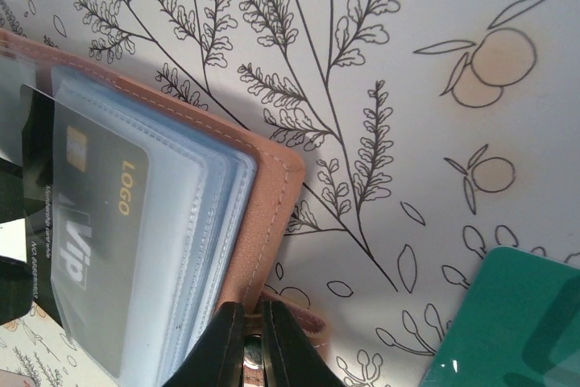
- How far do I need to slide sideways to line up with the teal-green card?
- right by 2.1 in
